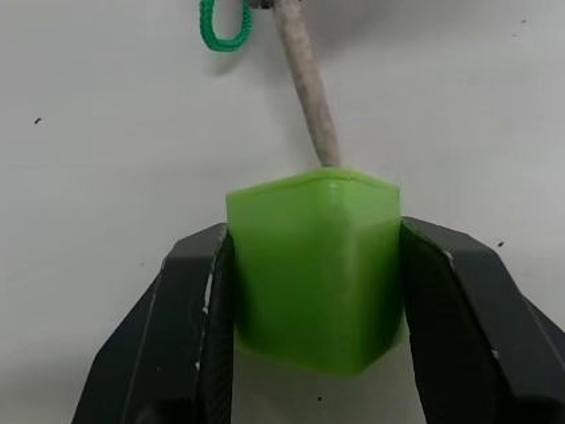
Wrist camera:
Query: What's the distance to the light green block seen at 316,265 from the camera position in millimetres? Format: JSON
Result: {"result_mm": 81}
Query: Can you tell whether the light green block seen at 316,265 is broader than 52 millimeters? Format: JSON
Result: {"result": false}
